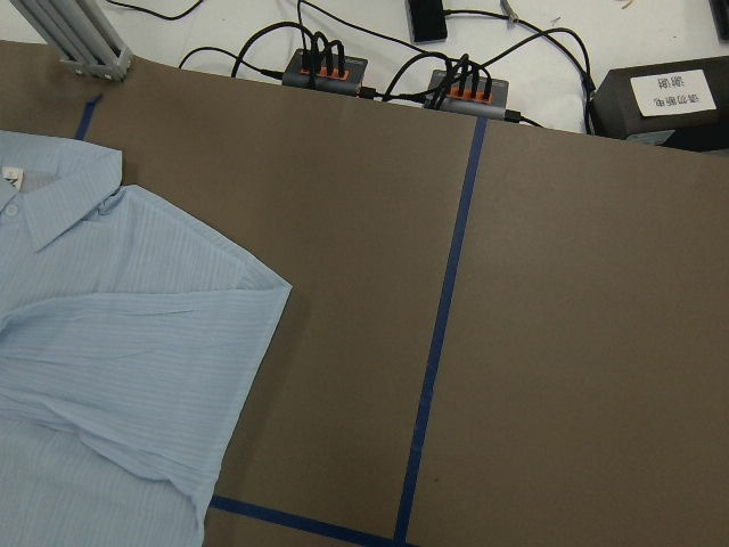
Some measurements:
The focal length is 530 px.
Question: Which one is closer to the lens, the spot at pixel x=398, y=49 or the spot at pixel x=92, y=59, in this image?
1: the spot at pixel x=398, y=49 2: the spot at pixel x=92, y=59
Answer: 2

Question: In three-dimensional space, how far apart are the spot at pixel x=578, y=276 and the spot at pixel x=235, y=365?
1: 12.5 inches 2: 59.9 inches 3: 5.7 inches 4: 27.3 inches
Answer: 1

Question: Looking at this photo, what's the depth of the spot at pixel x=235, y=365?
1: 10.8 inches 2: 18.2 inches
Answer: 2

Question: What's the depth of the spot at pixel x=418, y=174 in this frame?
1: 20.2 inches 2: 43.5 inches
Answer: 1

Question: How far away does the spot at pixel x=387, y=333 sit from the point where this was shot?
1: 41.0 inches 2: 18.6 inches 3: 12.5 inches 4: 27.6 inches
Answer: 2

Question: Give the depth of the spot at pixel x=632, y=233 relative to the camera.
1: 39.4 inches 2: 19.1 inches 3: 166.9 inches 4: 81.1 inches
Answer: 2

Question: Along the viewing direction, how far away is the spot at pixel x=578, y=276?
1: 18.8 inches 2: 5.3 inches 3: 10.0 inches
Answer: 1

